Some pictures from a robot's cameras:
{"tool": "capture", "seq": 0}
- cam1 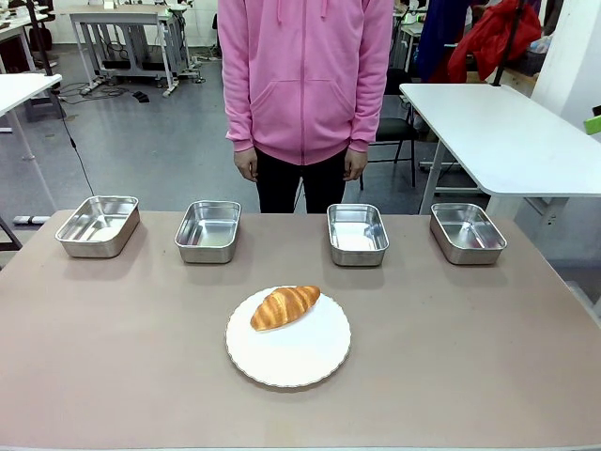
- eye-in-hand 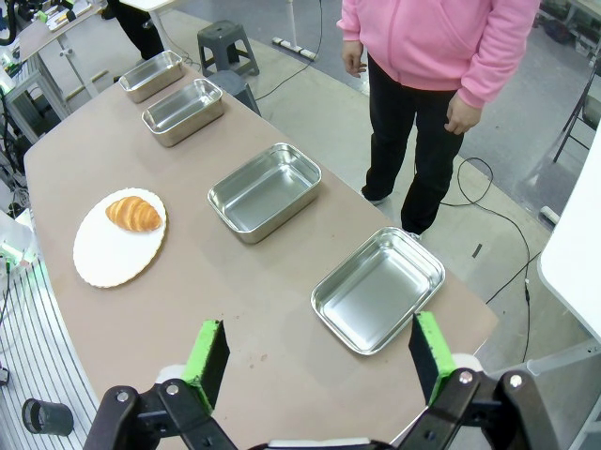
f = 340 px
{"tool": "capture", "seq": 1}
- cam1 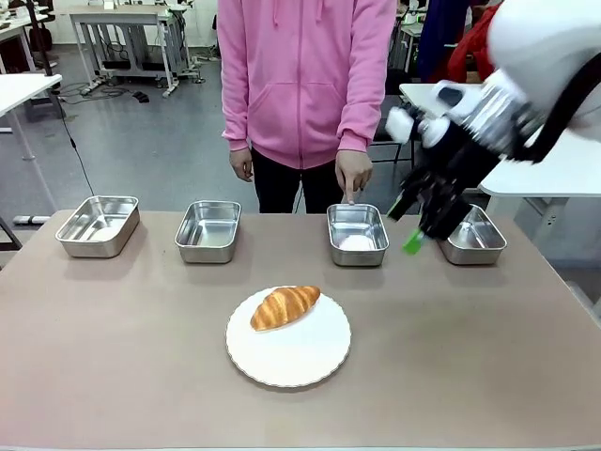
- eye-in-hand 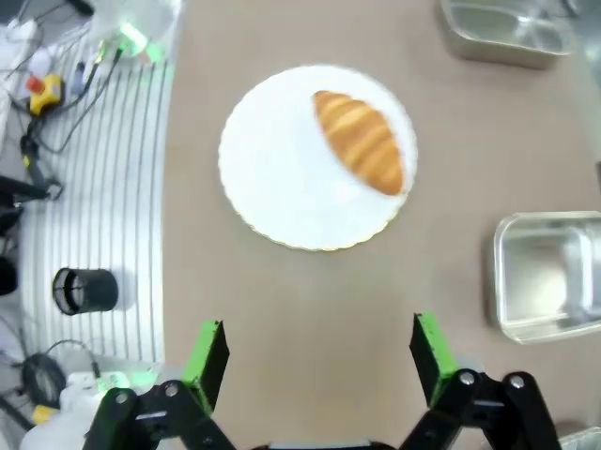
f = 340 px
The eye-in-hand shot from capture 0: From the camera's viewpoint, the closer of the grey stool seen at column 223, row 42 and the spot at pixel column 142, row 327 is the spot at pixel column 142, row 327.
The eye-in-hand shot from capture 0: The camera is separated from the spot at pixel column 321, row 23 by 267 centimetres.
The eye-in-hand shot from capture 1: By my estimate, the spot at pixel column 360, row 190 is 36 centimetres from the camera.
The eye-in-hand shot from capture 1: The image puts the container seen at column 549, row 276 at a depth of 33 centimetres.
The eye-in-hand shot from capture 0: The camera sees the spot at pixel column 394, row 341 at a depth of 48 centimetres.
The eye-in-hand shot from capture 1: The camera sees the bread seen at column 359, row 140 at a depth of 33 centimetres.
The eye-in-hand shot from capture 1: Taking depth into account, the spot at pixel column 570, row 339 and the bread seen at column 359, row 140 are 36 centimetres apart.
